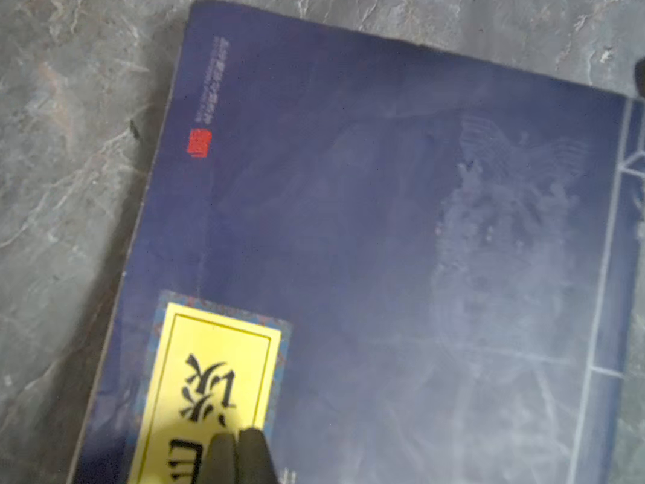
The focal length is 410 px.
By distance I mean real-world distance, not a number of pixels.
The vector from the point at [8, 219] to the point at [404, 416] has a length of 4.4 in.
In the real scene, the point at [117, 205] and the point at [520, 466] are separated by 4.7 in, point to point.
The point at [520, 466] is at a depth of 4.4 in.
